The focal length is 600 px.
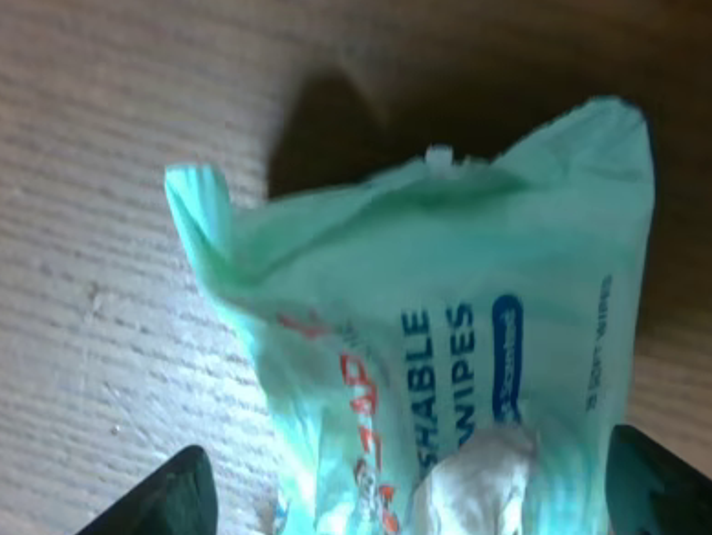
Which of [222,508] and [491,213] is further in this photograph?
[222,508]

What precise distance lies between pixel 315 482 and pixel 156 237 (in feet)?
0.185

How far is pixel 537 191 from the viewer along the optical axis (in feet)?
0.290

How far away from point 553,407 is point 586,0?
0.219ft

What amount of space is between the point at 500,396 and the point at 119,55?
88 millimetres

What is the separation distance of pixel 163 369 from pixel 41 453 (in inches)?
1.47

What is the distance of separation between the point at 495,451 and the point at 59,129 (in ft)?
0.316

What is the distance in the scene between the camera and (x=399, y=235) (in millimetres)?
87

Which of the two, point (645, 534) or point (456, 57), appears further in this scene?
point (456, 57)

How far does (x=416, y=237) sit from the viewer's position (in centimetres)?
8.7

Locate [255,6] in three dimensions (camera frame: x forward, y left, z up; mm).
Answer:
(103, 17, 45)

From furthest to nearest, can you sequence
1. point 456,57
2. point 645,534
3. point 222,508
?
1. point 222,508
2. point 456,57
3. point 645,534

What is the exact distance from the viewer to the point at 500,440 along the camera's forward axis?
0.089 m

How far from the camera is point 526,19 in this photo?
3.84 inches

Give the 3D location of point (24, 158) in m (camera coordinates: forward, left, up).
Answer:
(0.116, 0.062, 0.021)

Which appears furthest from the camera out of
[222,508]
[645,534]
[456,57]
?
[222,508]

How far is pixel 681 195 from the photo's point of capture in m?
0.102

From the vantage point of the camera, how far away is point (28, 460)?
0.136m

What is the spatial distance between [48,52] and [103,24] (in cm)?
1.2

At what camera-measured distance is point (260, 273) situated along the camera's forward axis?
8.8 centimetres

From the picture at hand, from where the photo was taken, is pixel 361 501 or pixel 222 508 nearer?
pixel 361 501

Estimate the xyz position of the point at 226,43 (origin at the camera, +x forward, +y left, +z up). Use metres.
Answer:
(0.105, 0.022, 0.039)

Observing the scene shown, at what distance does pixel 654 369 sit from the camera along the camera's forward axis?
0.111 m
